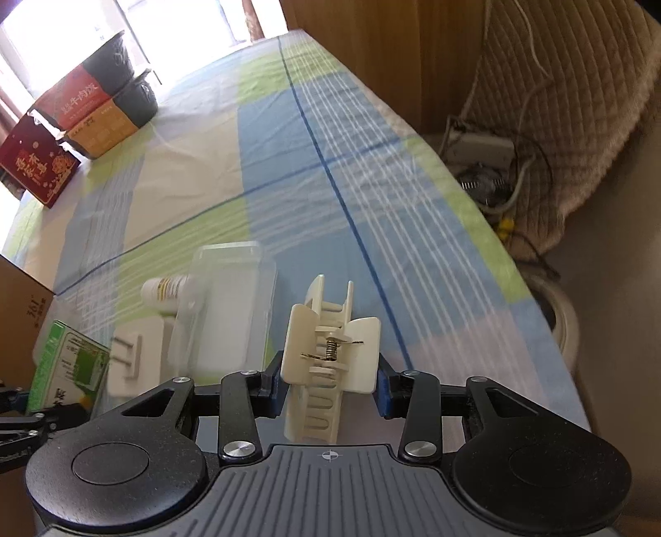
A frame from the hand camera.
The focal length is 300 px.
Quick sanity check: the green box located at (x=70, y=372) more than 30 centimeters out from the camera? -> no
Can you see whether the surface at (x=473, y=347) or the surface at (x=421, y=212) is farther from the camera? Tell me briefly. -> The surface at (x=421, y=212).
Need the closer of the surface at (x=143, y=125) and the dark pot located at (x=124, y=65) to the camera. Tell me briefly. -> That's the dark pot located at (x=124, y=65).
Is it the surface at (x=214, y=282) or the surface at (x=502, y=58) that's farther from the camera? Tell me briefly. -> The surface at (x=502, y=58) lies farther out.
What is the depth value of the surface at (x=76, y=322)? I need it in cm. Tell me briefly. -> I'd say 24.4 centimeters.
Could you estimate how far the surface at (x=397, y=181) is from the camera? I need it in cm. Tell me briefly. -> It's roughly 23.5 centimeters from the lens.
